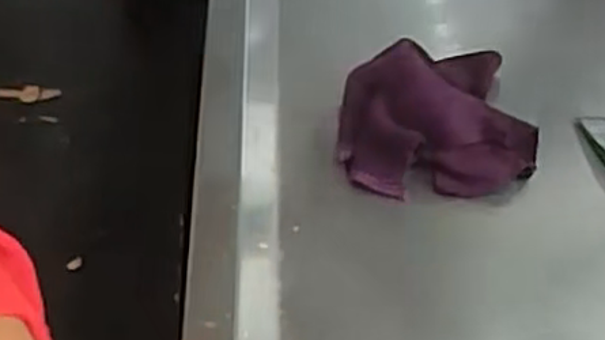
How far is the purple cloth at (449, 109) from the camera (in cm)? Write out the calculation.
Edge pixels: (337, 128), (538, 130)
Real size ≈ 11.0 cm
Size in the image = √((538 - 337)² + (130 - 128)²) = 201 px
Focal length ≈ 860 px
Distance = focal length · real size / size in the image = 860 · 11.0 / 201 = 47.1 cm
